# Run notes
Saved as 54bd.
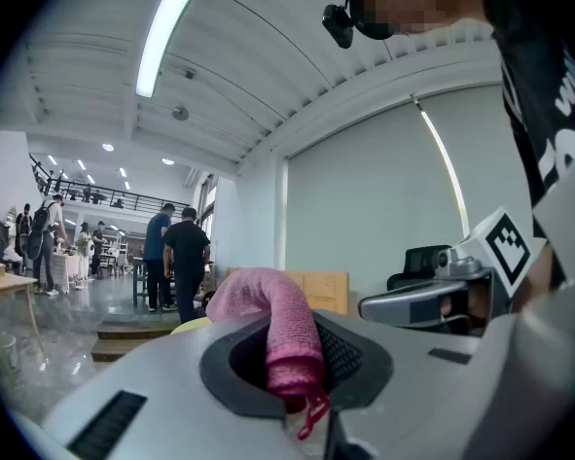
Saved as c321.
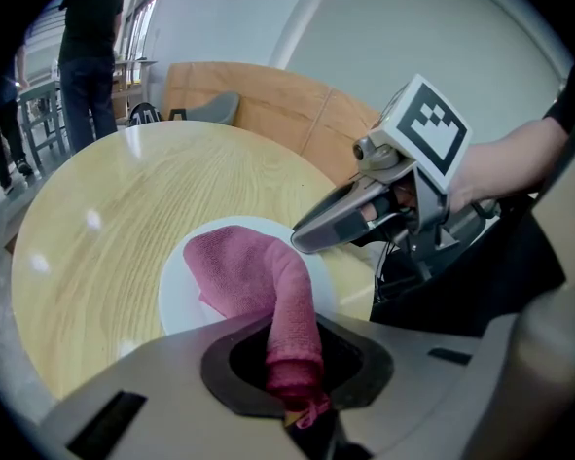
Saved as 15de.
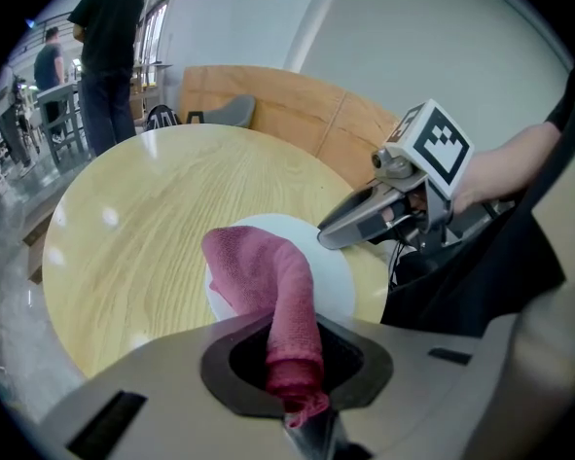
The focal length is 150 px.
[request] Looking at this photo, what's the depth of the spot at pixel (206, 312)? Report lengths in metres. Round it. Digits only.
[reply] 0.1
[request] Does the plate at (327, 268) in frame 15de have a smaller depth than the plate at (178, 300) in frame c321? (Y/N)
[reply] N
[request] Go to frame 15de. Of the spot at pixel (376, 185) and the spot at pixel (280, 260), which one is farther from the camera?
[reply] spot at pixel (376, 185)
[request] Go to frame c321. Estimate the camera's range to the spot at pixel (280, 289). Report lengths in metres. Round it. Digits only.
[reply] 0.1
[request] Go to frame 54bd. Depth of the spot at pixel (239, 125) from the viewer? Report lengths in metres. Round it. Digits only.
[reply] 1.8
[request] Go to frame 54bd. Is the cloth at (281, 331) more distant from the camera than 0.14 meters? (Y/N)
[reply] N
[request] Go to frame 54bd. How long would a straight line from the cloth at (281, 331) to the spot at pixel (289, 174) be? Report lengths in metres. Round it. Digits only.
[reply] 2.1
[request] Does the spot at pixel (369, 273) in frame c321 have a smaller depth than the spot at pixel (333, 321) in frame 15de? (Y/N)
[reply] N
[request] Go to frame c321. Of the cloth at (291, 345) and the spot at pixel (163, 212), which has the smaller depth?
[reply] cloth at (291, 345)
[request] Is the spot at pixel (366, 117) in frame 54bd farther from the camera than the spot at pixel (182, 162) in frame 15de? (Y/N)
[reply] Y
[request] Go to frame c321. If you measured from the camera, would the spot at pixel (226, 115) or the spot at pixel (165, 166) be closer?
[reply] spot at pixel (165, 166)
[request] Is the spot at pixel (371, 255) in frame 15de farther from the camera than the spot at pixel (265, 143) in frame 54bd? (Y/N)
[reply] N
